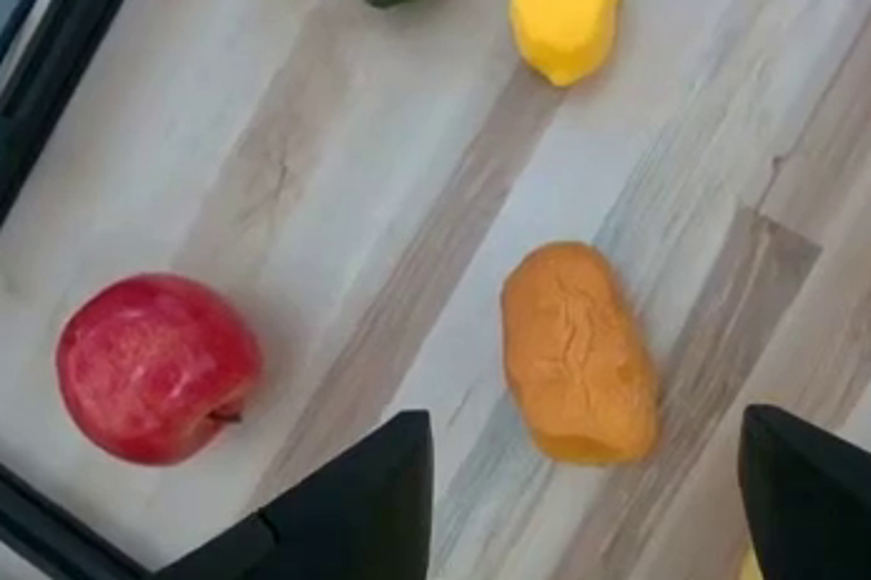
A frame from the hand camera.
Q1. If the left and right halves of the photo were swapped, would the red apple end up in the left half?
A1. No

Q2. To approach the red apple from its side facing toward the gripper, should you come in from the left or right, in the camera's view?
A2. Right

